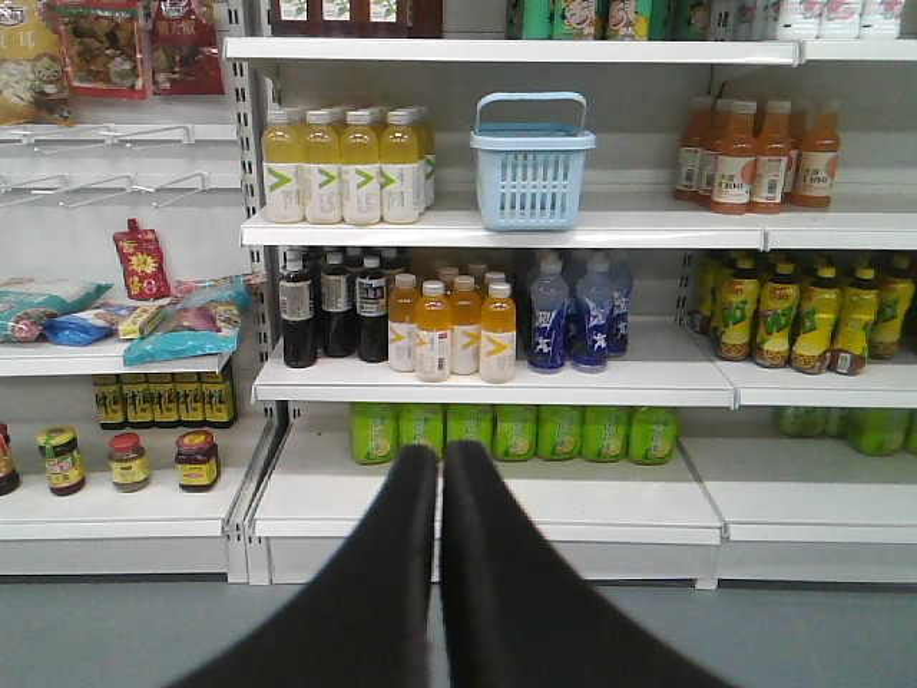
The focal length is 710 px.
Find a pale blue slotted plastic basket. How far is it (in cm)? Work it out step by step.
Pixel: (530, 164)
Edges: (477, 161), (583, 161)
Size in the image = 583 − 477 = 106 px
Real size ≈ 16.8 cm
Distance = focal length × real size ÷ size in the image = 710 × 16.8 ÷ 106 = 112.5 cm
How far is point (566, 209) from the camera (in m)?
1.16
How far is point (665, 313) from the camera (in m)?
1.64
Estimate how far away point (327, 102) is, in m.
1.47
